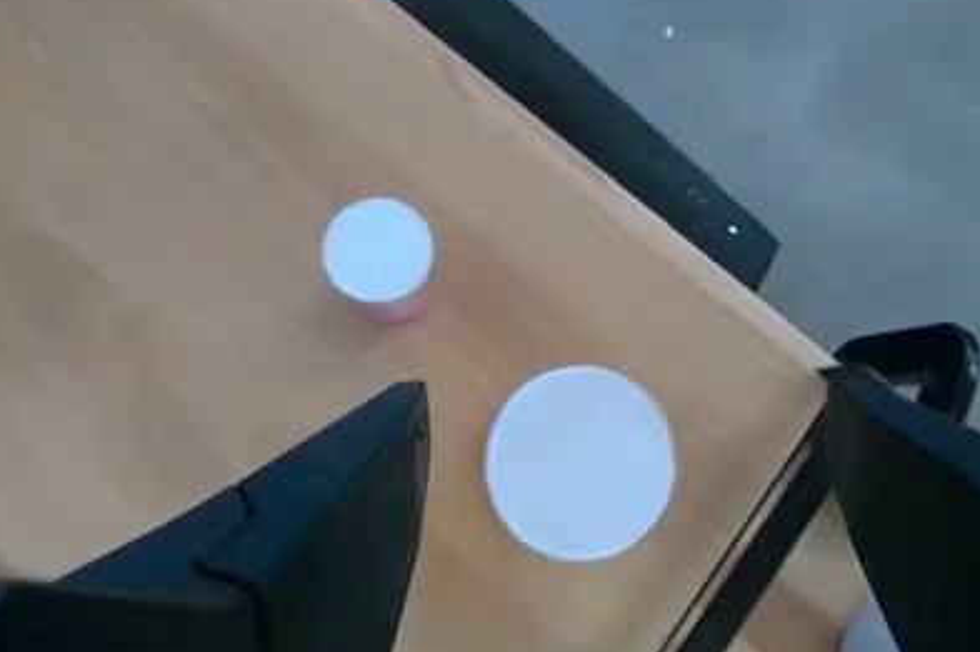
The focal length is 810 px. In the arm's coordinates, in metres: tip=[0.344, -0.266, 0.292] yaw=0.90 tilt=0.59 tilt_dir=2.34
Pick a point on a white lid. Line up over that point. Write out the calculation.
White lid: at (578, 445)
Where the gripper would land: (577, 430)
Gap right in the image ≈ 0.000 m
Gap up in the image ≈ -0.004 m
Image right, in the arm's axes = (cos(yaw), sin(yaw)) = (cos(0.90), sin(0.90)) = (0.622, 0.783)
Image up, in the arm's axes = (-sin(yaw), cos(yaw)) = (-0.783, 0.622)
Move = gap right × image right + gap up × image up = 0.000 × (0.622, 0.783) + (-0.004) × (-0.783, 0.622) = (0.003, -0.002) m
Goal = tip + move = (0.344, -0.266) + (0.003, -0.002) = (0.347, -0.268) m
Length of the move = √(0.003² + (-0.002)²) = 0.004 m
Already lined up (within 0.02 m)? 0.004 < 0.02, so yes
